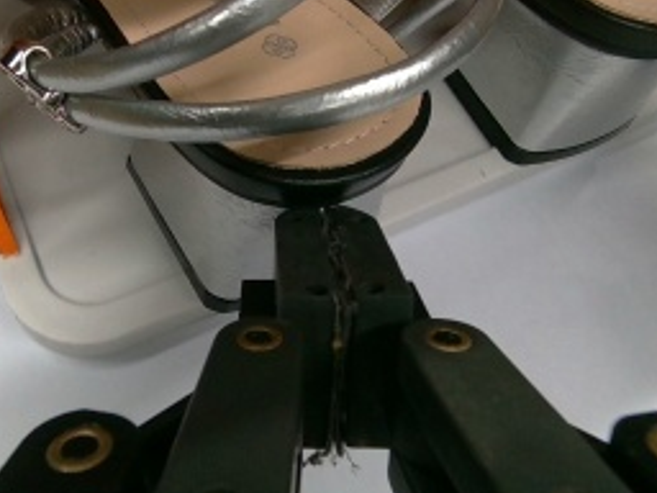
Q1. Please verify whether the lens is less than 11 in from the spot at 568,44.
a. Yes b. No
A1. a

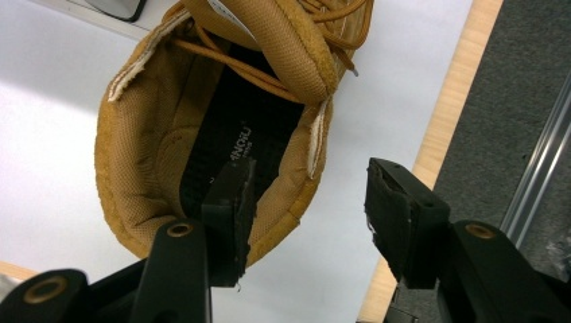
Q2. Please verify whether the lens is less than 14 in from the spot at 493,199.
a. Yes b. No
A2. b

